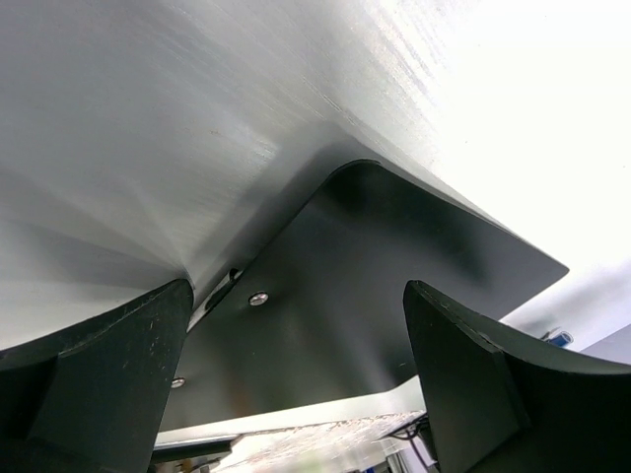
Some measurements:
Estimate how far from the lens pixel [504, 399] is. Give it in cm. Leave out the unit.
7.4
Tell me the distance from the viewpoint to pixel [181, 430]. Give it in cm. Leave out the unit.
27.5
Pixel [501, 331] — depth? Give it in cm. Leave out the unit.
9.2
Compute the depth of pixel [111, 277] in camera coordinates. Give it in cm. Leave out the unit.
13.0
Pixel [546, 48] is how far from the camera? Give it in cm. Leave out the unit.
12.3
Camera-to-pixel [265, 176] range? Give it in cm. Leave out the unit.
12.1
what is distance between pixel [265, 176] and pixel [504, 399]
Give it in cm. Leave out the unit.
8.7
